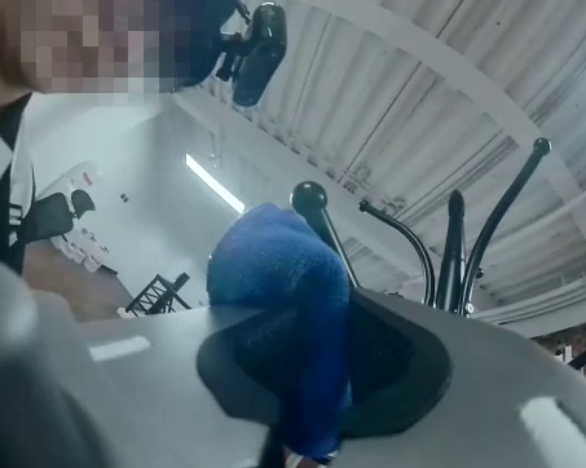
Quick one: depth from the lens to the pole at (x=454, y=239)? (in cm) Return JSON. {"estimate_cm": 21.7}
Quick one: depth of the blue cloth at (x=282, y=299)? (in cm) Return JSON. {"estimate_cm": 8.7}
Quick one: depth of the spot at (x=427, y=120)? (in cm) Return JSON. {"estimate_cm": 104.8}
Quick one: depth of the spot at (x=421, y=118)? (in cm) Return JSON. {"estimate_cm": 106.5}
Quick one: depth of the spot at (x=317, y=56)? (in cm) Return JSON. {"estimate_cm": 116.0}
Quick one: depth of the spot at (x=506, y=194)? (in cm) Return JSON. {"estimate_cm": 14.2}
